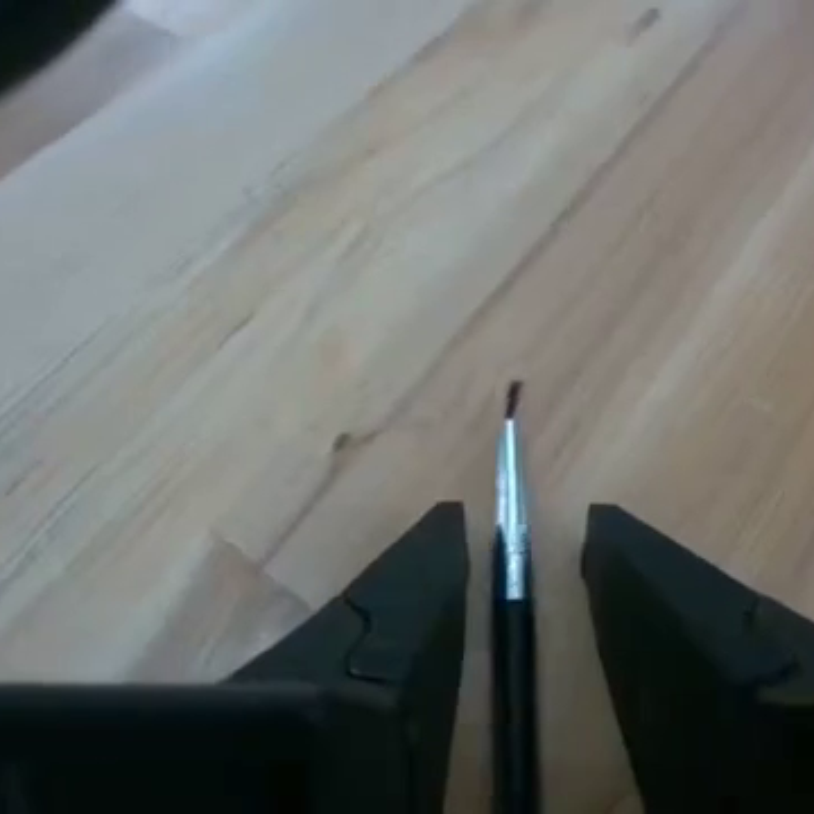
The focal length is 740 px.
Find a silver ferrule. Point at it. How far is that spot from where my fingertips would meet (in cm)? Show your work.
Where the fingertips would meet: pixel (531, 542), depth ~ 11.0 cm
Silver ferrule: pixel (512, 500), depth ~ 11.4 cm
Ahead = object depth - fingertip depth = 11.4 - 11.0 = 0.4 cm
Right of the fingertips ~ -0.3 cm
Down from the fingertips ~ -0.6 cm
Straight-line distance = sqrt(ahead**2 + right**2 + down**2) = sqrt(0.4**2 + (-0.3)**2 + (-0.6)**2) = 0.8 cm
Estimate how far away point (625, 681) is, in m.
0.089
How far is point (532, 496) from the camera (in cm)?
11.6
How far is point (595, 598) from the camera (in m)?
0.100
